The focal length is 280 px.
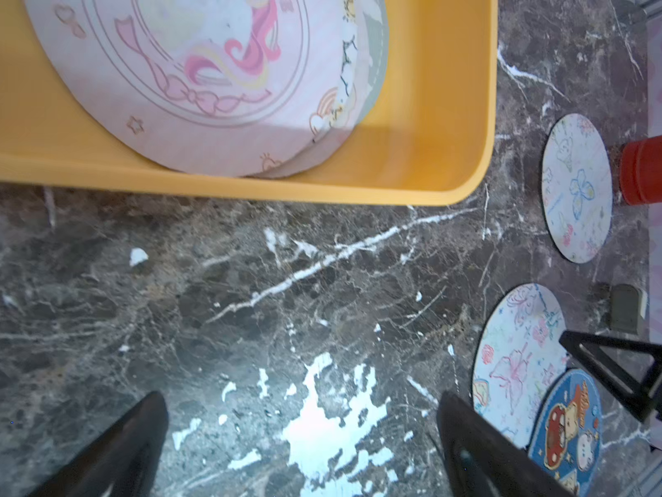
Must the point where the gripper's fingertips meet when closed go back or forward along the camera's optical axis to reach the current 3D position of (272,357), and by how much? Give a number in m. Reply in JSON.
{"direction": "forward", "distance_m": 0.105}

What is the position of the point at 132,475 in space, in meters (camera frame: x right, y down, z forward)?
(-0.058, 0.062, 0.075)

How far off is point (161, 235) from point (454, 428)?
0.17 meters

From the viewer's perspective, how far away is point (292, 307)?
20.7 cm

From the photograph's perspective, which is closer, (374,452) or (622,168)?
(374,452)

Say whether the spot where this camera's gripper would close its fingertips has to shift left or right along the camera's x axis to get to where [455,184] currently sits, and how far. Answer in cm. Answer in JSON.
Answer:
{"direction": "right", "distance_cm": 8.8}

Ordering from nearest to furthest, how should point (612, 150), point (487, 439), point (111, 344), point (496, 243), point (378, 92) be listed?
1. point (487, 439)
2. point (111, 344)
3. point (378, 92)
4. point (496, 243)
5. point (612, 150)

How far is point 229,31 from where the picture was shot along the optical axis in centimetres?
15.9

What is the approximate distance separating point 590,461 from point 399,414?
1.221 ft

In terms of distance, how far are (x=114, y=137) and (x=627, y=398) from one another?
1.433 feet

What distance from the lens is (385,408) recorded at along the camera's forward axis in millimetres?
253

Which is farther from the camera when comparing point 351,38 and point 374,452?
point 374,452

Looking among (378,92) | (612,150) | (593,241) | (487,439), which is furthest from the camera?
(612,150)

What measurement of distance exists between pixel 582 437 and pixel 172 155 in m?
0.59

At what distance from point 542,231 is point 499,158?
0.11 m

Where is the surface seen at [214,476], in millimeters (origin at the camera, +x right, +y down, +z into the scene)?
(-80, 145, 181)

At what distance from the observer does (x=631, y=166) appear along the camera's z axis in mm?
455

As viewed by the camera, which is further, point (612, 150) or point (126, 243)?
point (612, 150)

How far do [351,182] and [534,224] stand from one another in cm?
26.5

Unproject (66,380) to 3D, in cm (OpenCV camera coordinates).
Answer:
(-14.8, 6.9, 14.0)

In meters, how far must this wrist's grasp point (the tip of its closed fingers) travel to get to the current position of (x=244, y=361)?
0.11

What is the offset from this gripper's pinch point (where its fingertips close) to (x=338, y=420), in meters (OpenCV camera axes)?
(0.015, 0.081, 0.134)

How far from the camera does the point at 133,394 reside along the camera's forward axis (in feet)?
0.51

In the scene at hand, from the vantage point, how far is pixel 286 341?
20.5cm

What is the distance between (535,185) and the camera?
360mm

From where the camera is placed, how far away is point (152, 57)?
0.14 m

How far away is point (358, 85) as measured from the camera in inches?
8.40
